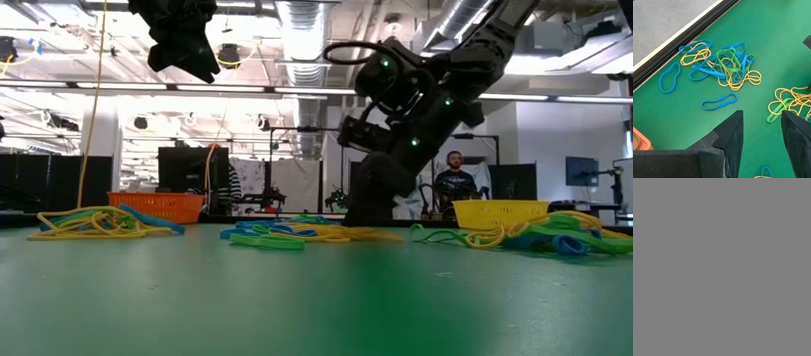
Input: How far off is point <756, 90> from whoever took this picture?
Output: 36cm.
Input: Is the separation between point <728, 17> and the camera under 78cm? (Y/N)
Output: Y.
Input: Give me the depth of point <790, 96>.
Output: Somewhere near 35cm.
Input: depth from camera for point <746, 63>
Output: I'd estimate 38cm.
